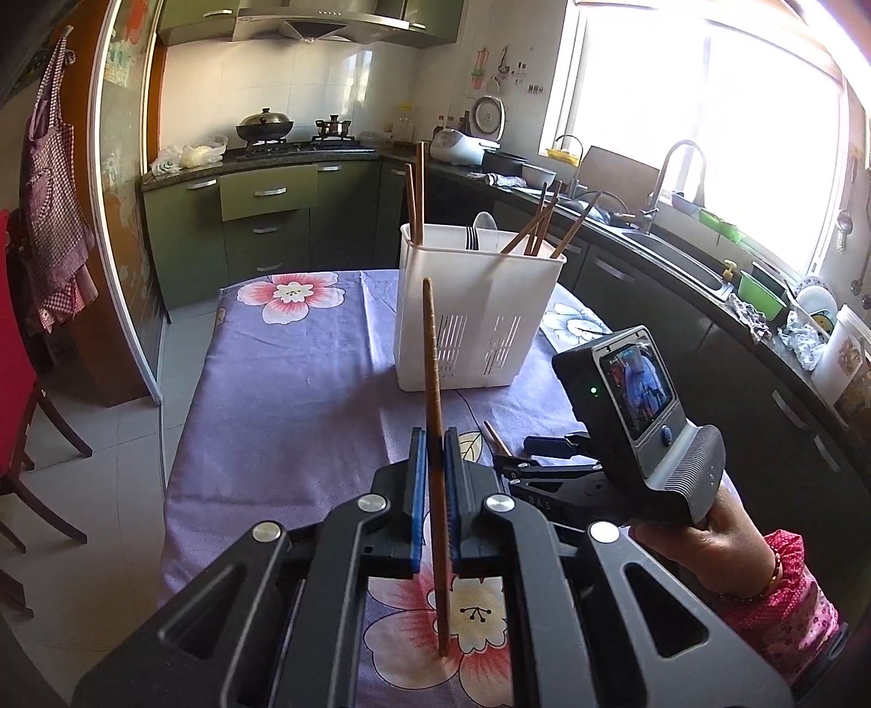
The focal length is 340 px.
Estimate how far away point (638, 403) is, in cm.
15.4
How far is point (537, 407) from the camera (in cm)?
34.8
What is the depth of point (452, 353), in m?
0.316
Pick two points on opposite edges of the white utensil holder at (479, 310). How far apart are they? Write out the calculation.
True size ≈ 16.3 cm
Edges: (475, 388), (484, 228)
Apparent size = √((484 - 475)² + (388 - 228)²) = 160 px
